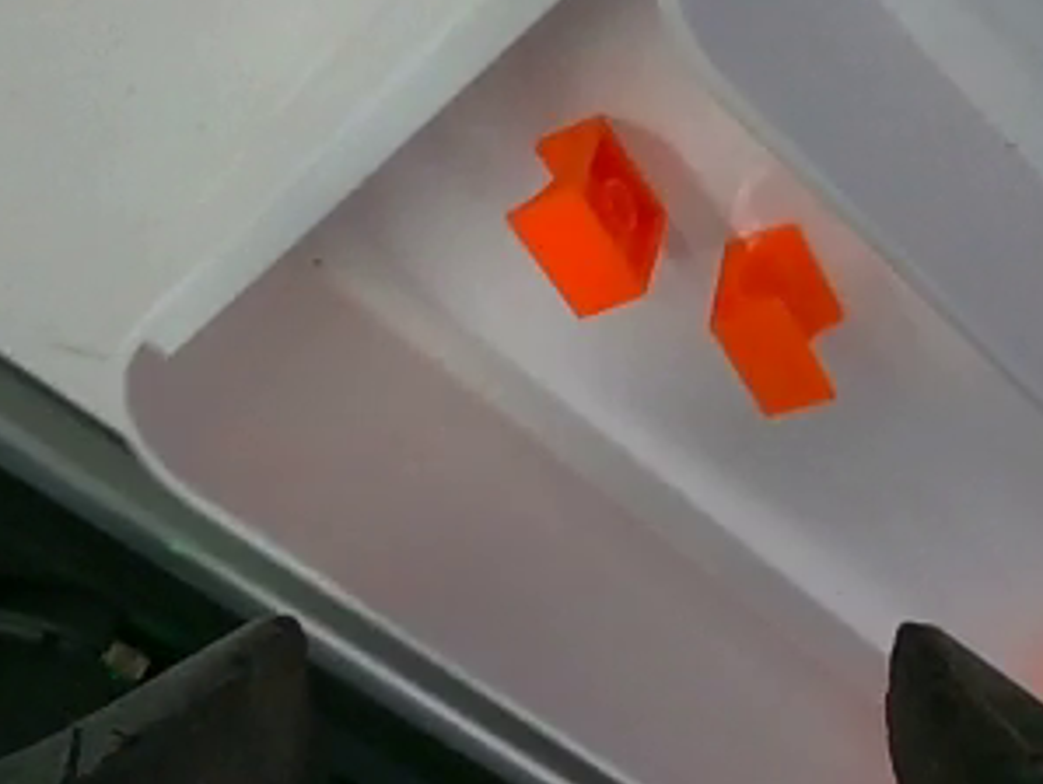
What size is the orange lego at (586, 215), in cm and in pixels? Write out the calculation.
Physical size ≈ 2.1 cm
Edges: (540, 144), (640, 297)
Size in the image = √((640 - 540)² + (297 - 144)²) = 183 px
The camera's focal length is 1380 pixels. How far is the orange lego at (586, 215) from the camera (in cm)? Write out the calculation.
Distance from the camera = focal length × physical size / size in the image = 1380 × 2.1 / 183 = 15.8 cm
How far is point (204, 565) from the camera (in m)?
0.24
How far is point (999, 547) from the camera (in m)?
0.20
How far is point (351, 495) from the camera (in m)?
0.17
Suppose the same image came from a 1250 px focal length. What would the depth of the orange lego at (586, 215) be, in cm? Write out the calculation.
Distance from the camera = focal length × physical size / size in the image = 1250 × 2.1 / 183 = 14.3 cm
